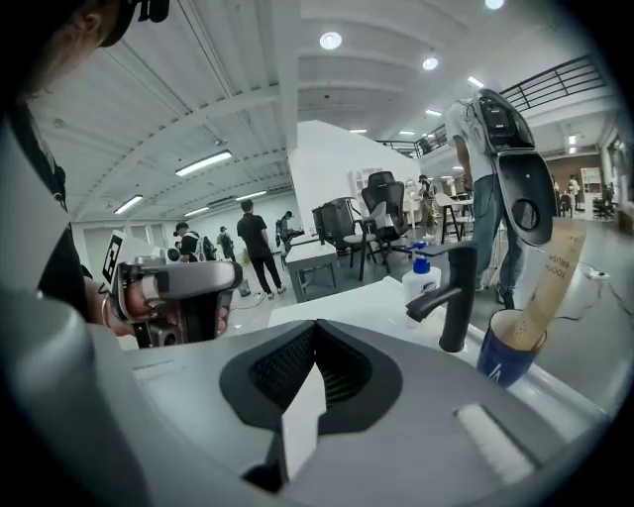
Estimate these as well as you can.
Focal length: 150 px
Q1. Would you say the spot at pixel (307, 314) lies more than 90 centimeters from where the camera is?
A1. no

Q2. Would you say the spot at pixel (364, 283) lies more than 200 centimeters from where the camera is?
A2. no

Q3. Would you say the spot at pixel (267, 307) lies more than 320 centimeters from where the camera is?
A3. no

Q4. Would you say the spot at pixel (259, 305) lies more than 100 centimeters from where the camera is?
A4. yes

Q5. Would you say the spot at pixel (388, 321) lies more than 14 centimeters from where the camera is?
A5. yes

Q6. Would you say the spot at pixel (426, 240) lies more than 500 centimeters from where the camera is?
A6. no

